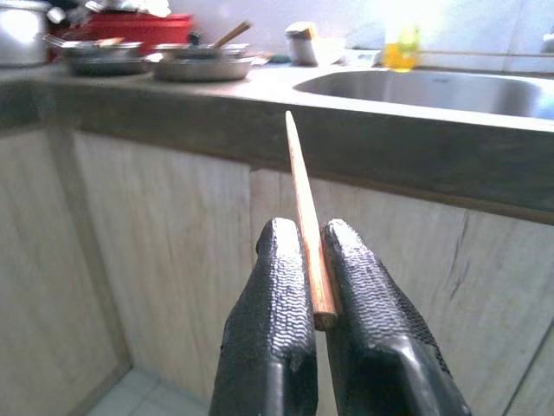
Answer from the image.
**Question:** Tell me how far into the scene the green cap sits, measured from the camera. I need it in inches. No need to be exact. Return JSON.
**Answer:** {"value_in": null}

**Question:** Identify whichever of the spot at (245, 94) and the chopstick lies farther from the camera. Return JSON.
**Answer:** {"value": "spot at (245, 94)"}

